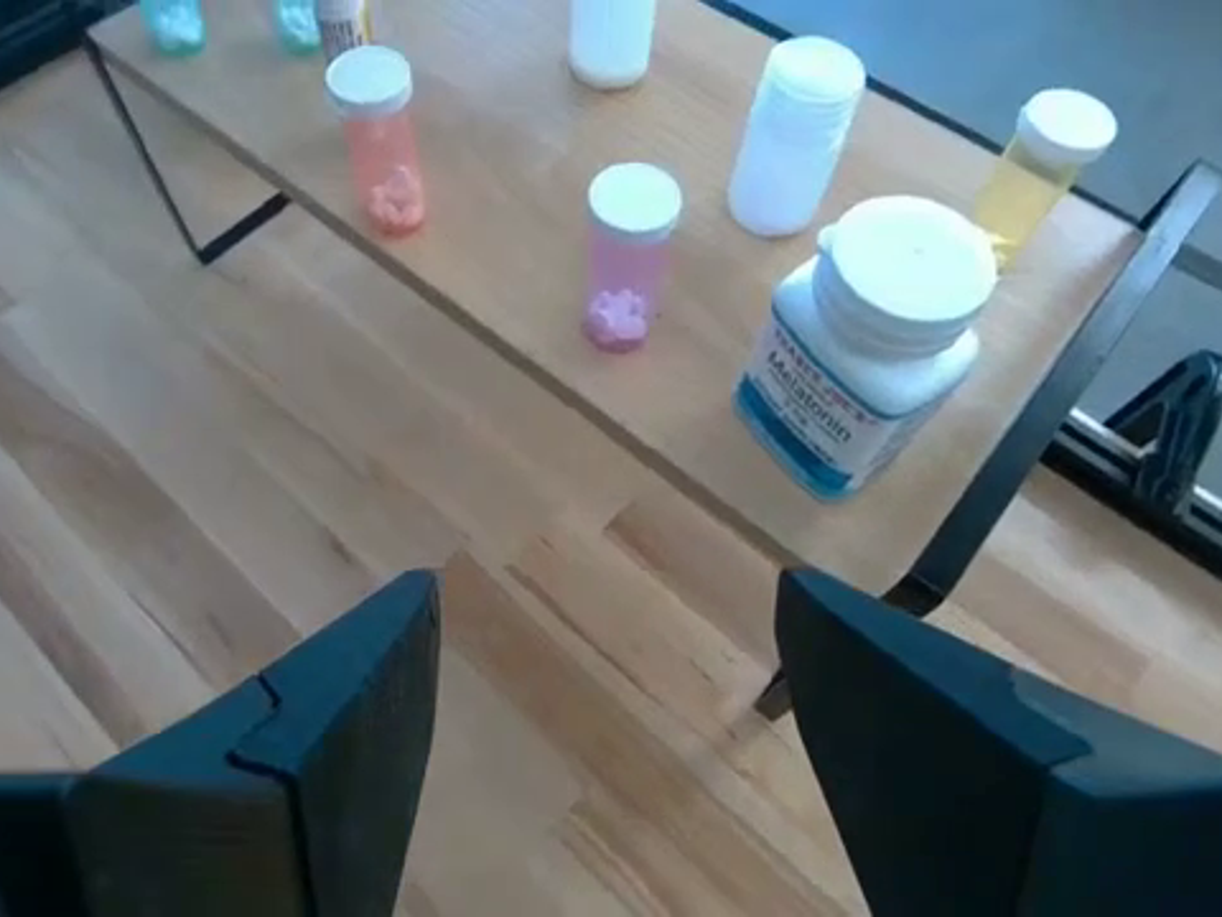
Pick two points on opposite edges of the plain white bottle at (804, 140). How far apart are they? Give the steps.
Physical size: about 3.3 cm
Edges: (747, 122), (842, 153)
Size in pixels = sqrt((842 - 747)^2 + (153 - 122)^2) = 100 px
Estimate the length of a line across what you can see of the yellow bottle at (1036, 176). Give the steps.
Physical size: about 2.3 cm
Edges: (1004, 150), (1060, 195)
Size in pixels = sqrt((1060 - 1004)^2 + (195 - 150)^2) = 72 px
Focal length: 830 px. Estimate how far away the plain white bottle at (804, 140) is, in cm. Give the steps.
Depth = focal length * physical size / size in pixels = 830 * 3.3 / 100 = 27.4 cm
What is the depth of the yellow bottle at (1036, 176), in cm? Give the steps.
Depth = focal length * physical size / size in pixels = 830 * 2.3 / 72 = 26.5 cm
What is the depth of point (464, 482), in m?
0.42
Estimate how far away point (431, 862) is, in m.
0.34
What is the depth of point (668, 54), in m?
0.36
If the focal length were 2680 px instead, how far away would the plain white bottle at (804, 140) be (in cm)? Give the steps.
Depth = focal length * physical size / size in pixels = 2680 * 3.3 / 100 = 88.4 cm
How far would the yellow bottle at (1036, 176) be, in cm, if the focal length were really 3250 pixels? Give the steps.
Depth = focal length * physical size / size in pixels = 3250 * 2.3 / 72 = 103.8 cm
